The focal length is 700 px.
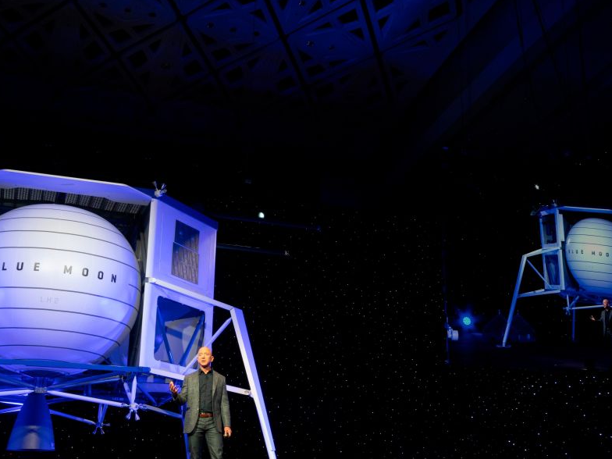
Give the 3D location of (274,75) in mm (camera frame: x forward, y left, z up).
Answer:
(11513, 522, 2529)

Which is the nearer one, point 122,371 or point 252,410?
point 122,371

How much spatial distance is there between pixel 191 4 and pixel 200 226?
11.5ft

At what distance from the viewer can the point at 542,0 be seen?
367 inches

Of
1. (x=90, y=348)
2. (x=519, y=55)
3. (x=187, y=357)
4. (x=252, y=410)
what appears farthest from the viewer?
(x=252, y=410)

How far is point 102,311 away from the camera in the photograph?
650 centimetres

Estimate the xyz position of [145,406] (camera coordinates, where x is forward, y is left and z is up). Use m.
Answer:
(7.63, 1.75, -1.93)

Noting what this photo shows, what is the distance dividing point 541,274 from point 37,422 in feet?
24.9

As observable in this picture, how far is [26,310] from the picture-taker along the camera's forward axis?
6.15m

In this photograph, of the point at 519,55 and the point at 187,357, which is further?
the point at 519,55

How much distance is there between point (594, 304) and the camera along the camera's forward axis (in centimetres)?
1063

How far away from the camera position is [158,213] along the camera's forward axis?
770cm

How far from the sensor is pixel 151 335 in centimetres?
716

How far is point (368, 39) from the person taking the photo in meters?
10.7

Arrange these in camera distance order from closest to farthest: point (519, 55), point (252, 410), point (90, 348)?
point (90, 348)
point (519, 55)
point (252, 410)

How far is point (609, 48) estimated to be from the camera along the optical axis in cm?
947

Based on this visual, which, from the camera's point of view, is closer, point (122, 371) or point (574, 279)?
point (122, 371)

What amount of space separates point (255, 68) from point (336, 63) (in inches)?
51.5

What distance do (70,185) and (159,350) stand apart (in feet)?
6.81

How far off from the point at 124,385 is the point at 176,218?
1.95 metres

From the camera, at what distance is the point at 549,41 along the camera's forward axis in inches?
377

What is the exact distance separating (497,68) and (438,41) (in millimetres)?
1066

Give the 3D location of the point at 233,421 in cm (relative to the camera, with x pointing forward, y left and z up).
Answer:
(1228, 128, -335)
